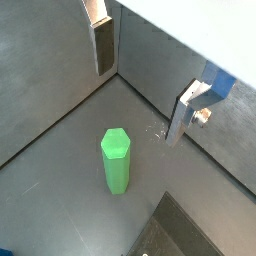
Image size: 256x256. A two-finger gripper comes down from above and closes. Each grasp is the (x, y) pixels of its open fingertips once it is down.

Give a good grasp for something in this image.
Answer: [[95, 159], [136, 154]]

